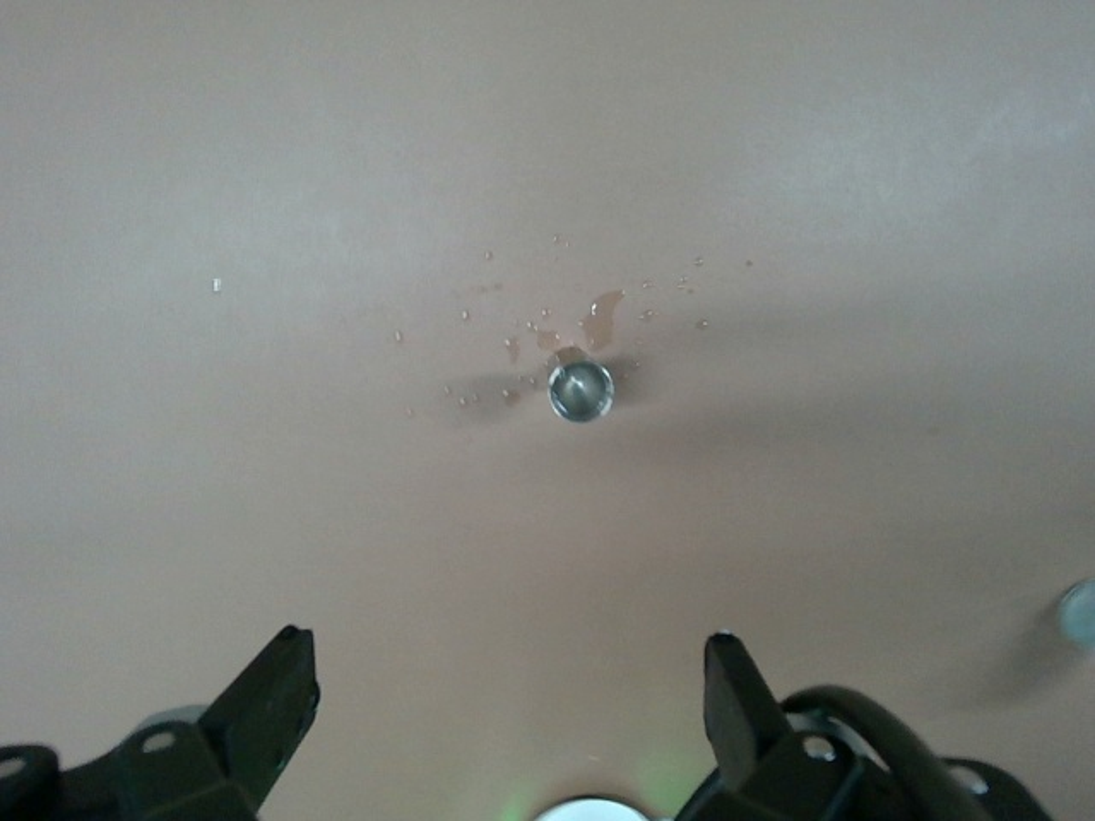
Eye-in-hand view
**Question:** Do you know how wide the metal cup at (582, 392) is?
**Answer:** 1.9 in

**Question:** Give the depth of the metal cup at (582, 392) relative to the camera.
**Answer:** 19.5 in

